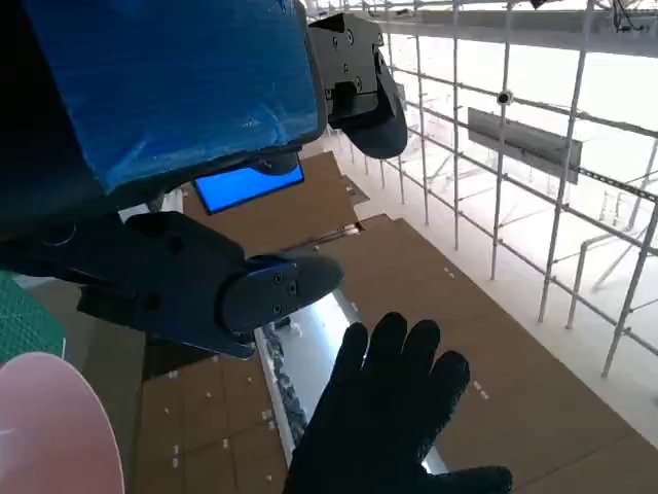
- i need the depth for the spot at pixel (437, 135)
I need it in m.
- ~4.288 m
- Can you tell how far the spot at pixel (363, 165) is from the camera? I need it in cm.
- ~543.0 cm
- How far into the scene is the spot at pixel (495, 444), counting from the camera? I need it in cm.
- ~208.9 cm
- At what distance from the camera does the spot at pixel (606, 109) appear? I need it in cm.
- ~253.7 cm
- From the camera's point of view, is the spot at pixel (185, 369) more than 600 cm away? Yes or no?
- No
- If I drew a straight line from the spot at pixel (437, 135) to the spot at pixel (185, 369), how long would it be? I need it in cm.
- ~333.9 cm
